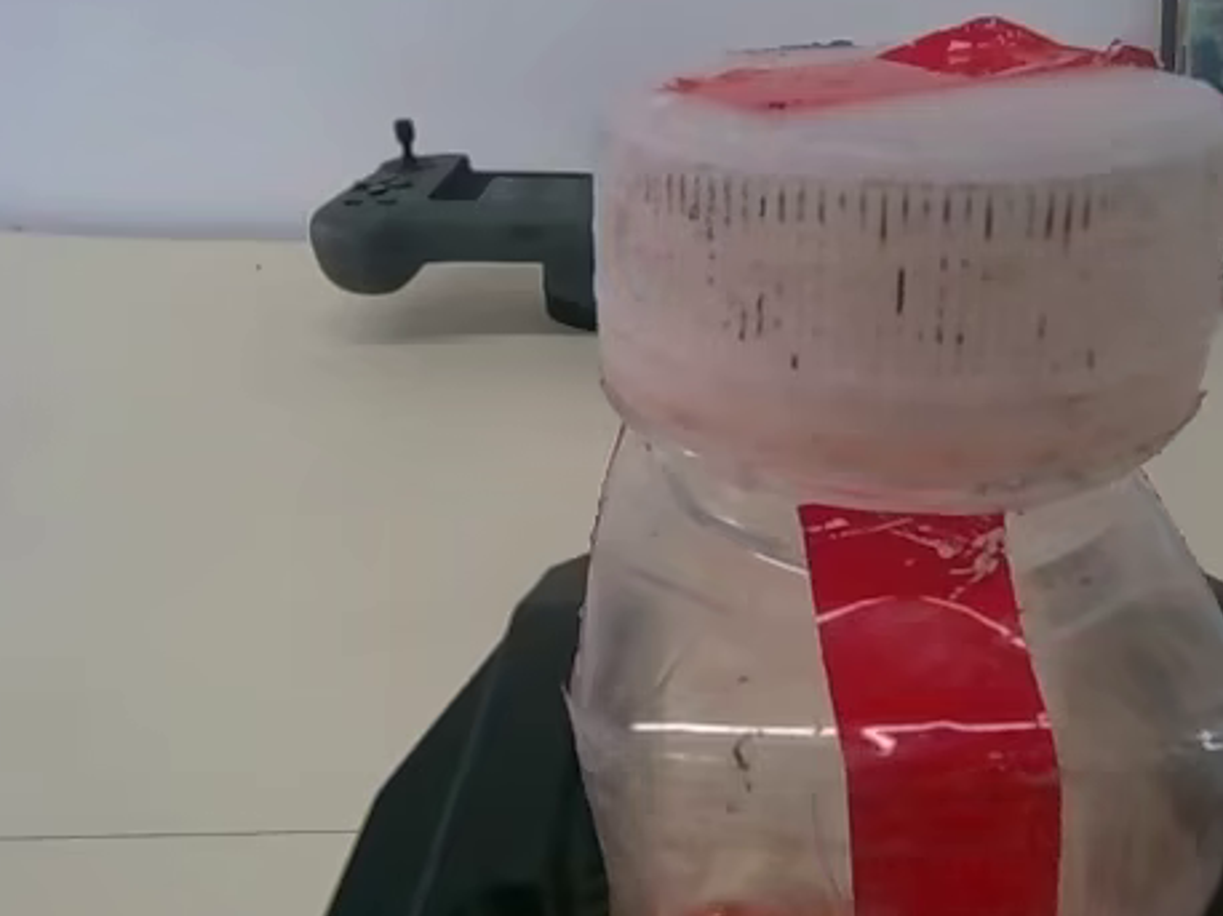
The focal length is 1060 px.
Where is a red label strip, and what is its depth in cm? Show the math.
Pixel: (927, 821)
Opposite edges: (851, 816), (1058, 794)
Span in the image = sqrt((1058 - 851)**2 + (816 - 794)**2) = 208 px
Actual span ~ 1.1 cm
Depth = focal length * actual span / span in the image = 1060 * 1.1 / 208 = 5.6 cm
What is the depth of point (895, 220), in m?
0.054
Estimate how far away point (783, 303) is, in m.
0.057
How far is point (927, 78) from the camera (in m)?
0.063
